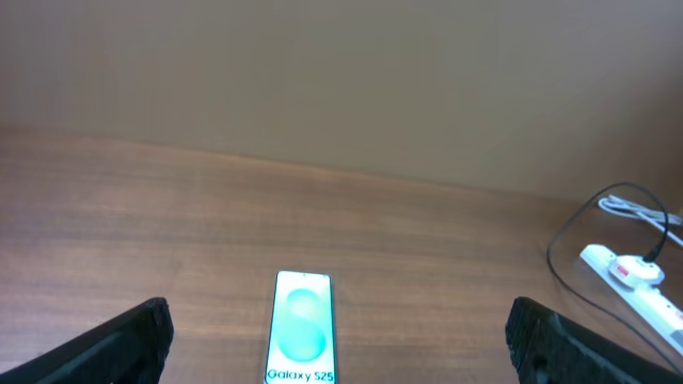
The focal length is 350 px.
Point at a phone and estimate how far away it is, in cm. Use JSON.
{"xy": [300, 362], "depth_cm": 34.2}
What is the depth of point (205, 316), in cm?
36.8
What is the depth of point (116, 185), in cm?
51.1
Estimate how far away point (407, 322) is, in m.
0.420
